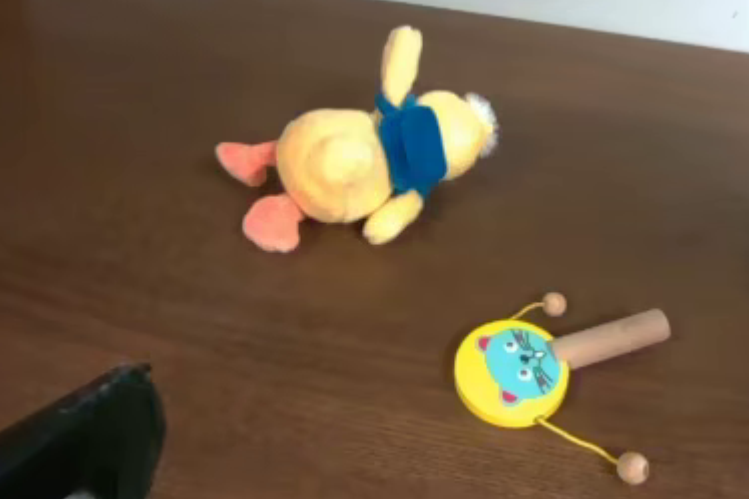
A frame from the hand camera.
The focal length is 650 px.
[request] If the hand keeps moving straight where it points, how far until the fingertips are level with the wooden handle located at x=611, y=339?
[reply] Roughly 16.3 cm ahead of the tips.
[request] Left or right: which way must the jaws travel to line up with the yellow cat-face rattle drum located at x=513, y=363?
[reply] Right, judging by the image.
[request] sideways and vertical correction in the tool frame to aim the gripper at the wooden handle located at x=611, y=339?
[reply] The alignment correction needed for the wooden handle located at x=611, y=339 in gripper coordinates is 6.4 cm right and 13.0 cm down.
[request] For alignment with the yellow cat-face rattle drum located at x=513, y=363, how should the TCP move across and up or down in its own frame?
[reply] Move the gripper 1.8 cm right and 12.8 cm down.
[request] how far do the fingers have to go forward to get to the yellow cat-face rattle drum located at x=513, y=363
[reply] 14.6 cm ahead.
